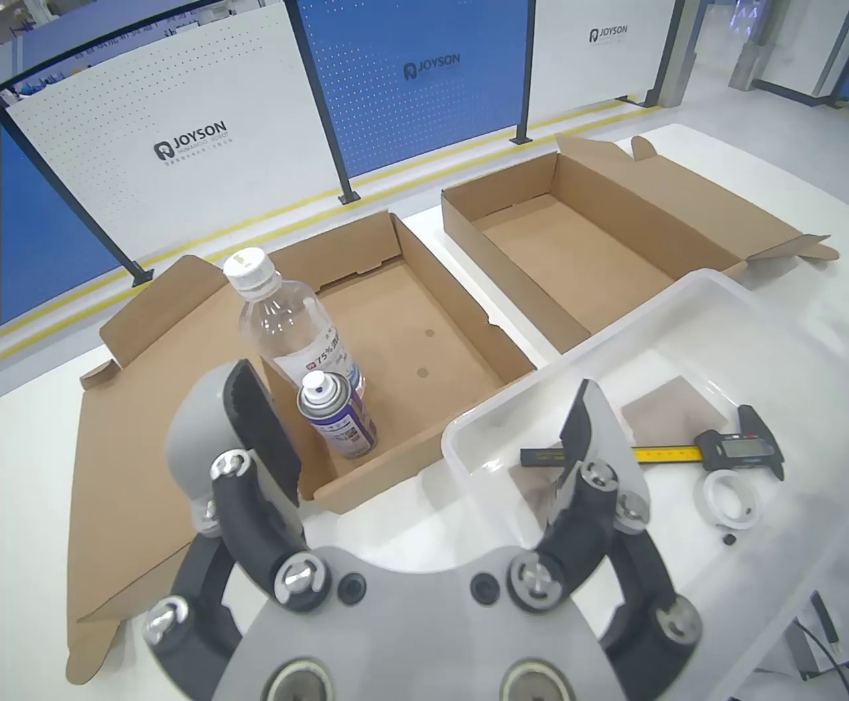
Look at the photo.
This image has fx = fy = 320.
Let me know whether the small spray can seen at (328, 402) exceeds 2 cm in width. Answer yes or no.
yes
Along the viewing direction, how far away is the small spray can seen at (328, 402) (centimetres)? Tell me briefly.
From the lens, the small spray can seen at (328, 402) is about 23.7 cm away.
